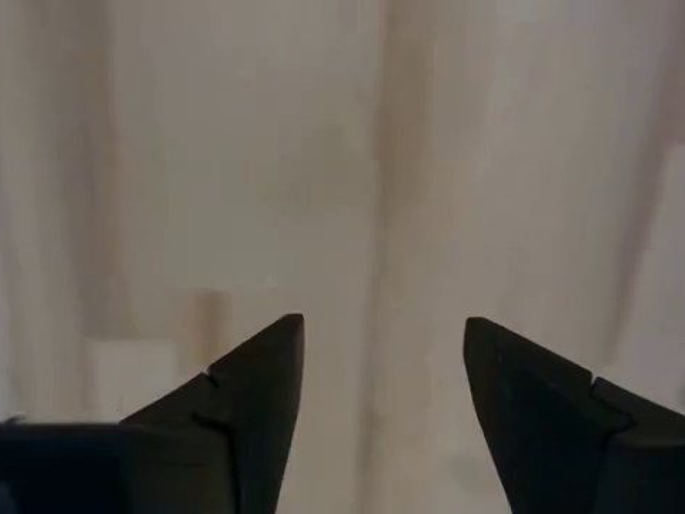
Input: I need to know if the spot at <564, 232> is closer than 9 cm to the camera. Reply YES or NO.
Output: NO
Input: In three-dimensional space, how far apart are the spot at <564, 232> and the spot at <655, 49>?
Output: Around 9.2 cm
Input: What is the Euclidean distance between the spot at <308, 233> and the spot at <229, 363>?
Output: Around 14.4 cm
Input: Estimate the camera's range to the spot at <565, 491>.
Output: Around 6.6 cm
